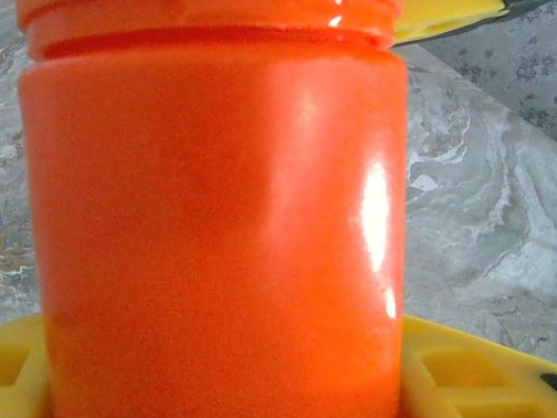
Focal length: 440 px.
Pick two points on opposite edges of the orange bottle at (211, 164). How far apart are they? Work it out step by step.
Real span: about 5.0 cm
Opposite edges: (29, 164), (403, 164)
Span in pixels = 403 - 29 = 374 px
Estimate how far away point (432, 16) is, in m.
0.094
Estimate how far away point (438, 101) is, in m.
0.545
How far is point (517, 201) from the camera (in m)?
0.490
